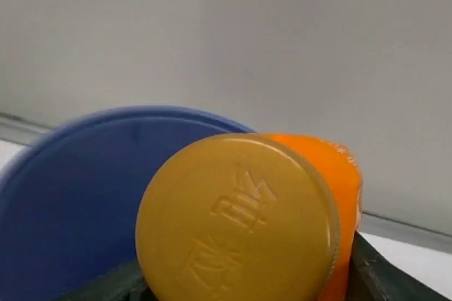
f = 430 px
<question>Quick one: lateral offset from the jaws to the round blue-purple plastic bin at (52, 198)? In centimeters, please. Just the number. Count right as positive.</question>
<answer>-18.3</answer>
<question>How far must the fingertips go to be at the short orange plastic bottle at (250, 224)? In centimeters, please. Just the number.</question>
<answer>6.0</answer>
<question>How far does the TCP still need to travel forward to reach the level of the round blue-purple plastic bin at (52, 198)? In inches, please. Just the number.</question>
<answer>5.0</answer>
